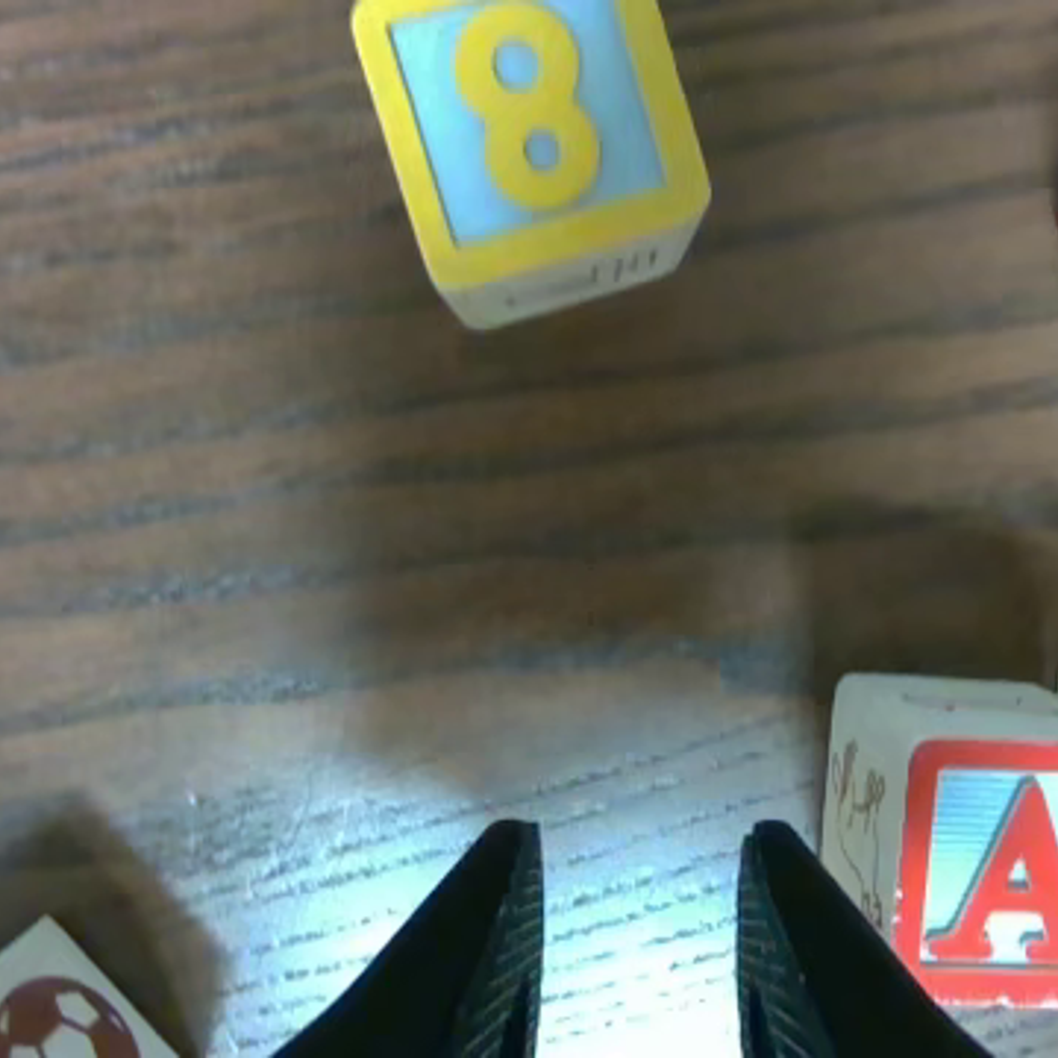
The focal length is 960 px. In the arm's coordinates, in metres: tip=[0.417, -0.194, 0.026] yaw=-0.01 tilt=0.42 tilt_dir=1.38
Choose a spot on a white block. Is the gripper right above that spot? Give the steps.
White block: at (33, 1009)
Where the gripper would land: (605, 768)
Offset right in the picture ≈ -0.068 m
Offset up in the picture ≈ -0.025 m
Picture right, in the arm's axes = (cos(yaw), sin(yaw)) = (cos(-0.01), sin(-0.01)) = (1.000, -0.010)
Picture up, in the arm's axes = (-sin(yaw), cos(yaw)) = (0.010, 1.000)
Move = offset right × picture right + offset up × picture up = -0.068 × (1.000, -0.010) + (-0.025) × (0.010, 1.000) = (-0.068, -0.024) m
Goal = tip + move = (0.417, -0.194) + (-0.068, -0.024) = (0.349, -0.218) m
Distance to move = √((-0.068)² + (-0.024)²) = 0.072 m
Lined up (within 0.02 m)? 0.072 ≥ 0.02, so no
